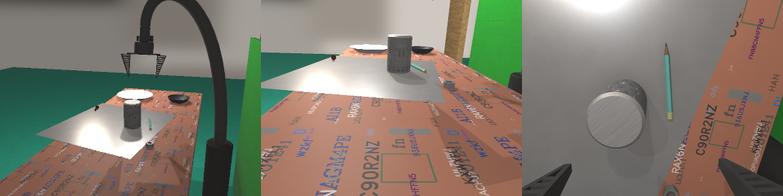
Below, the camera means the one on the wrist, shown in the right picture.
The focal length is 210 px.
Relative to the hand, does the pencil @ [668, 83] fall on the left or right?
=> The pencil @ [668, 83]? right.
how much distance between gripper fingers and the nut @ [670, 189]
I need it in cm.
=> About 26.7 cm from the nut @ [670, 189].
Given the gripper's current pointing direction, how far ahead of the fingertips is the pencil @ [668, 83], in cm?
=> 20.1 cm in the pointing direction.
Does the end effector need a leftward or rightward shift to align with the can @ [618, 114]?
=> My answer: left.
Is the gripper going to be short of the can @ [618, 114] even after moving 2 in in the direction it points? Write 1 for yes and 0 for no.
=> 1
